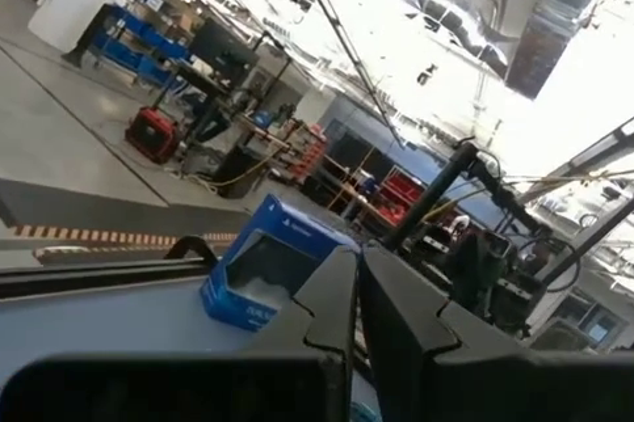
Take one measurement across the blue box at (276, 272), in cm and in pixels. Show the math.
True size ≈ 20.0 cm
Edge pixels: (239, 325), (315, 220)
Size in pixels = √((315 - 239)² + (325 - 220)²) = 130 px
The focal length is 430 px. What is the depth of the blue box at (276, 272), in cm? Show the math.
Distance = focal length × true size / size in pixels = 430 × 20.0 / 130 = 66.2 cm
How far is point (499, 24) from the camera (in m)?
4.05
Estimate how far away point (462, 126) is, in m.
5.23
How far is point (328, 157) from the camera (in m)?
5.48
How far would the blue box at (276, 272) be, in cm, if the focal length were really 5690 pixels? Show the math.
Distance = focal length × true size / size in pixels = 5690 × 20.0 / 130 = 875.4 cm
